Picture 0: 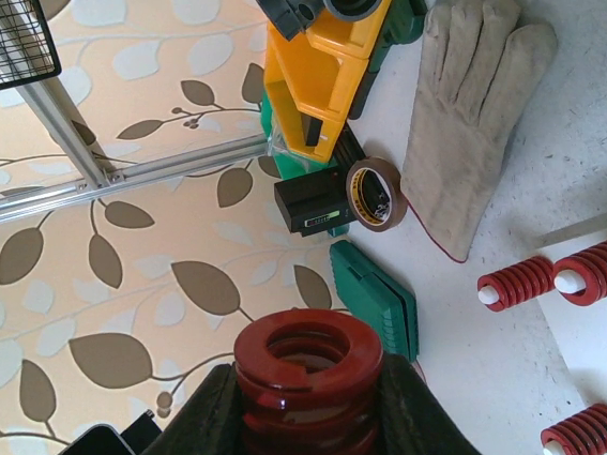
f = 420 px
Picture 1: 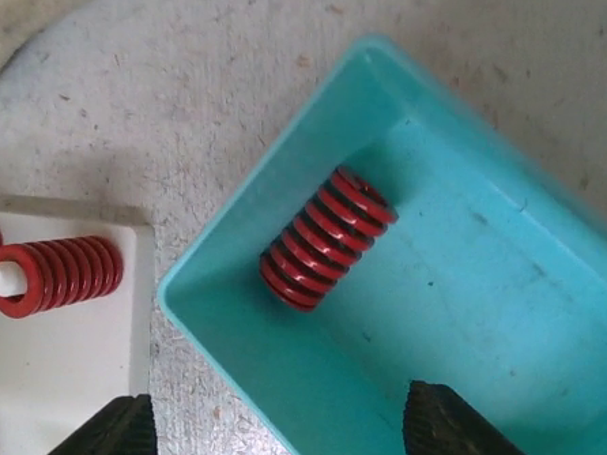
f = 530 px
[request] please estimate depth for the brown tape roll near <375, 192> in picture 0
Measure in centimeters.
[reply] 58
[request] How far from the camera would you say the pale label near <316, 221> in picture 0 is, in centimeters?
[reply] 66
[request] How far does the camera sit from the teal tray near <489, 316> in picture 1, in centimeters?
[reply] 20
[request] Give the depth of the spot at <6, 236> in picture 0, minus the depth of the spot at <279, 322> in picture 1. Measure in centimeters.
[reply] 57
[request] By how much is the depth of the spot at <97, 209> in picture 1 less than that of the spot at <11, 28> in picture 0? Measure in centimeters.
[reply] 13
